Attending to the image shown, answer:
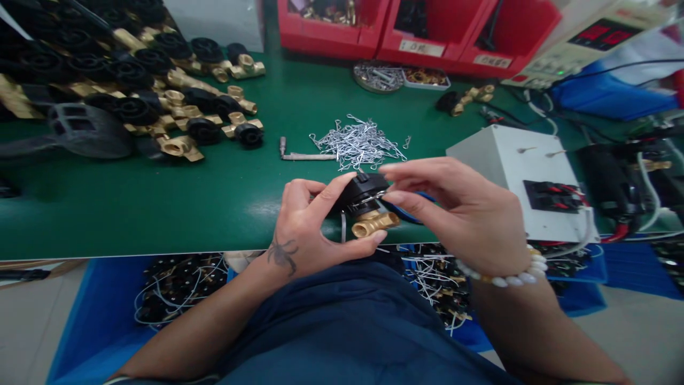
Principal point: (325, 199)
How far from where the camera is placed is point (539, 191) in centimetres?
20.3

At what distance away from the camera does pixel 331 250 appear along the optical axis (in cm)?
14.6

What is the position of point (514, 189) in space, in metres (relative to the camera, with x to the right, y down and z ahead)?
(0.224, -0.015, 0.200)

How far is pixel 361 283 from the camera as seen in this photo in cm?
24.9

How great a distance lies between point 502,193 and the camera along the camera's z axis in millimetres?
102

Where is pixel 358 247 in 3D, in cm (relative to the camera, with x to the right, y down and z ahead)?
(2.8, 5.4, 14.1)

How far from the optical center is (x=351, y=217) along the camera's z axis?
0.169 metres

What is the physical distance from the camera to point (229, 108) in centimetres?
21.9

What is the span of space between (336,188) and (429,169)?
0.234 ft

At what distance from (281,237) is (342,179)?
3.48 inches

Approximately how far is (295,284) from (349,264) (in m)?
0.098

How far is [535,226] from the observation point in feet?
0.611

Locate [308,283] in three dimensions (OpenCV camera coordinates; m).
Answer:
(-0.023, 0.151, 0.226)

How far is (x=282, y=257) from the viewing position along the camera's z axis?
15.1cm

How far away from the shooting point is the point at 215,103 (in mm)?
213
